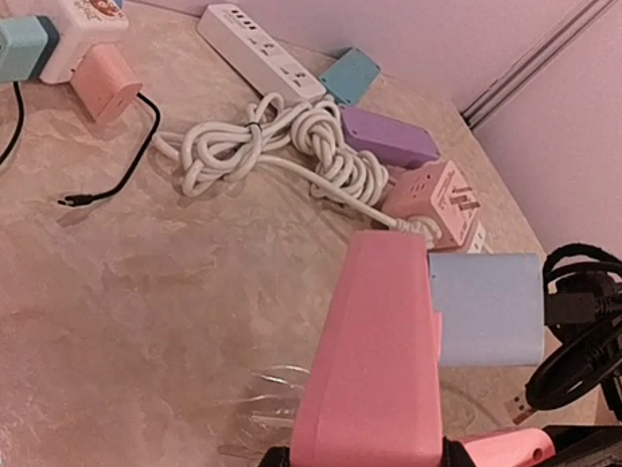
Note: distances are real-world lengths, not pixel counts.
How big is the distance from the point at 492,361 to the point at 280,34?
51.3cm

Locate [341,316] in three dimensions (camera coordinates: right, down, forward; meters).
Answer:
(0.008, 0.022, 0.124)

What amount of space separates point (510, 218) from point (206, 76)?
19.01 inches

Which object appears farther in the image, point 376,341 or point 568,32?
point 568,32

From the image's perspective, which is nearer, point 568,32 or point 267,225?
point 267,225

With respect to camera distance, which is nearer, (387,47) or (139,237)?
(139,237)

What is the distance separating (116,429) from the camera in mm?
225

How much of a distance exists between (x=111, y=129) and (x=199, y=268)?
0.130 meters

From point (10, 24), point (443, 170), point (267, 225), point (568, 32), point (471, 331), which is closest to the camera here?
point (471, 331)

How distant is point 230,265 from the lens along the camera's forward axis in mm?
334

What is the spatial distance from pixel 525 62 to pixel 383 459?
0.857m

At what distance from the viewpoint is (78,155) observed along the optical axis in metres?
0.308

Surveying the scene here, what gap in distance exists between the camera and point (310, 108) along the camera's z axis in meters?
0.445

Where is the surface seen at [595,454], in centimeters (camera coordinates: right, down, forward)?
(10.9, 8.7, 14.8)

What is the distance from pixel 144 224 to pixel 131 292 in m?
0.054

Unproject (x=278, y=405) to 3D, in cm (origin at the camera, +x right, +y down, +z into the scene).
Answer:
(-2.2, 10.9, 29.0)

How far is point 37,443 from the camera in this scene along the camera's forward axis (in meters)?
0.196

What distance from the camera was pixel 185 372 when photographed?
10.57 inches

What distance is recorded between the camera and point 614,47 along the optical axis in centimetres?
65.0

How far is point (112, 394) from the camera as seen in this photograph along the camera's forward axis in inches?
9.24

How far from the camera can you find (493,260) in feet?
0.543

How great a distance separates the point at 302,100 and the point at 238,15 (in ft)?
0.452

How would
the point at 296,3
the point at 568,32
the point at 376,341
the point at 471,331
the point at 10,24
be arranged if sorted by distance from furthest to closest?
the point at 568,32
the point at 296,3
the point at 10,24
the point at 471,331
the point at 376,341
